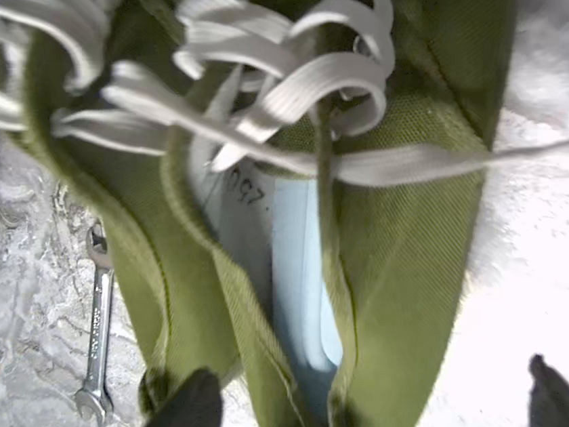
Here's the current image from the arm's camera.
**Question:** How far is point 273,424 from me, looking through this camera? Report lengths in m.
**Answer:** About 0.188 m

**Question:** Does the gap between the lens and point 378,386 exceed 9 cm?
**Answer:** Yes

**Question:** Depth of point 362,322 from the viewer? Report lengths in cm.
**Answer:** About 15.1 cm

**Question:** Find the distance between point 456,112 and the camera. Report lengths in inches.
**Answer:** About 4.9 in

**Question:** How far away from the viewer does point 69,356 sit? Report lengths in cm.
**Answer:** About 36.2 cm

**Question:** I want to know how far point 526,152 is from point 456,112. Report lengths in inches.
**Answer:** About 1.7 in

